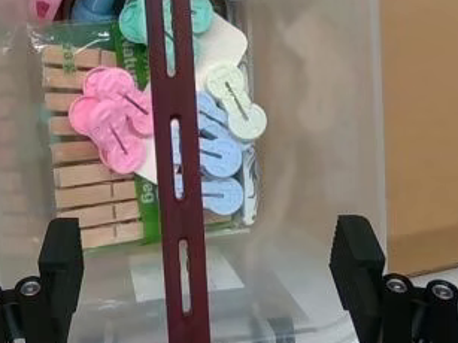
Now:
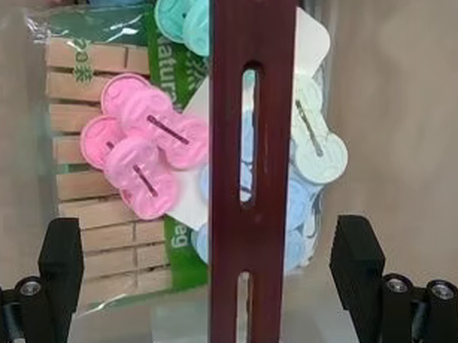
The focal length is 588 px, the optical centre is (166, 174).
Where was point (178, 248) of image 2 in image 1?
[146, 203]
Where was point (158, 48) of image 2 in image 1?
[123, 50]
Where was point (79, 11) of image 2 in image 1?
[65, 24]
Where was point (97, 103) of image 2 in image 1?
[80, 90]
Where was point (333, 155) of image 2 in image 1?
[255, 119]
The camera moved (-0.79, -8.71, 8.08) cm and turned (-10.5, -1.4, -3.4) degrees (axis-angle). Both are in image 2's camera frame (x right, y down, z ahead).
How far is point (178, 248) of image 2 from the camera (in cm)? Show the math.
Same point in image 1: (146, 203)
Lens distortion: small
With the camera's turn undone = (146, 203) rotated by (10.5, 1.4, 3.4) degrees = (162, 94)
Disparity in y = 94 - 248 = -154 px
Pixels from centre = 94 - 174 = -80 px
Depth = (focal length * move down - pixels from centre * move ahead) / disparity = (588 * (-8.71) - (-80) * 8.08) / (-154) = (-5121.48 - (-646.4)) / (-154) = -4475.08 / (-154) = 29.1 cm
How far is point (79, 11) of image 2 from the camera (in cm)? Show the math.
Same point in image 1: (65, 24)
Lens distortion: small
With the camera's turn undone = (65, 24) rotated by (10.5, 1.4, 3.4) degrees = (86, -103)
Disparity in y = -103 - 11 = -114 px
Pixels from centre = -103 - 174 = -277 px
Depth = (focal length * move down - pixels from centre * move ahead) / disparity = (588 * (-8.71) - (-277) * 8.08) / (-114) = (-5121.48 - (-2238.16)) / (-114) = -2883.32 / (-114) = 25.3 cm
